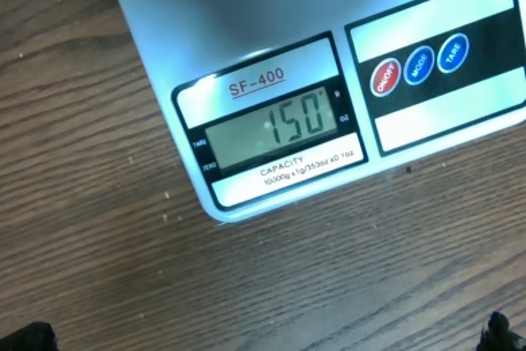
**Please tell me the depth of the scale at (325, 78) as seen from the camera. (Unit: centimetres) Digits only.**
17.7

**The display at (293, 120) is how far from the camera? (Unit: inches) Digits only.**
7.1

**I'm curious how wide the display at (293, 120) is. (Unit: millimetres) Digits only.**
18

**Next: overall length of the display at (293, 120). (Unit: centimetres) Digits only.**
5.2

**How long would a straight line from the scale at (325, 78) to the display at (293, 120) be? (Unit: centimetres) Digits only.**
2.1

